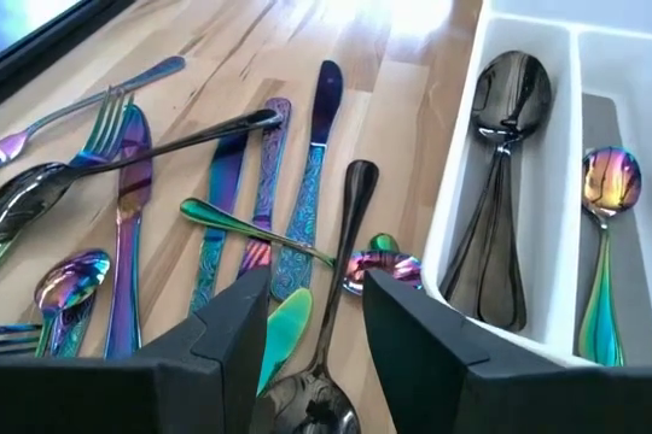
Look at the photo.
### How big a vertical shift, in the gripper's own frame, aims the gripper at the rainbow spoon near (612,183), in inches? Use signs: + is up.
+0.1

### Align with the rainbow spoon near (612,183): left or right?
right

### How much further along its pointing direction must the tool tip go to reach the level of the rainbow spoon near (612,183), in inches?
4.3

